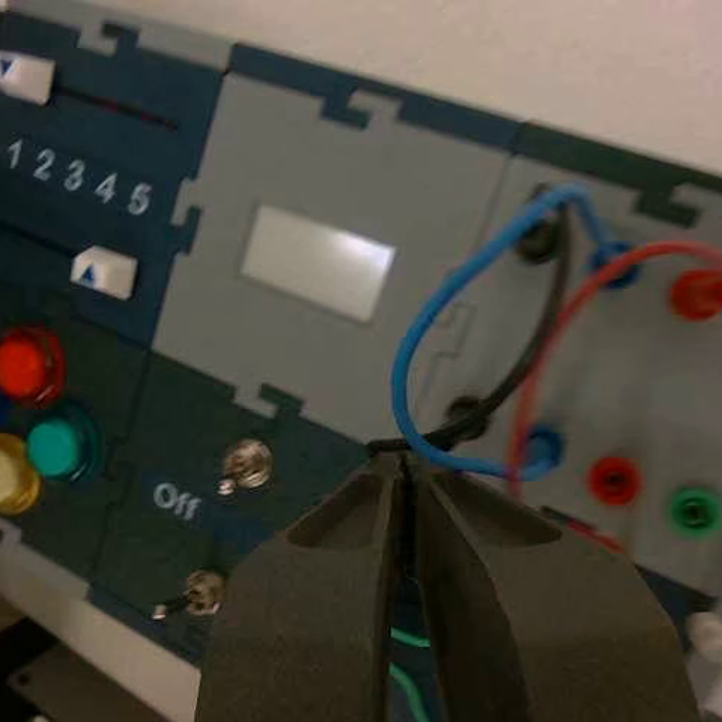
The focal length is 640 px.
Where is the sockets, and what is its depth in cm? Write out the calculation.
Pixel: (615, 479)
Edge pixels: (587, 481), (641, 481)
Size in the image = 641 - 587 = 54 px
Physical size ≈ 1.5 cm
Depth = focal length * physical size / size in the image = 640 * 1.5 / 54 = 17.8 cm
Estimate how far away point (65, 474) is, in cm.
24.1
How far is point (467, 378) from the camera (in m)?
0.198
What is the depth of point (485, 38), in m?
0.276
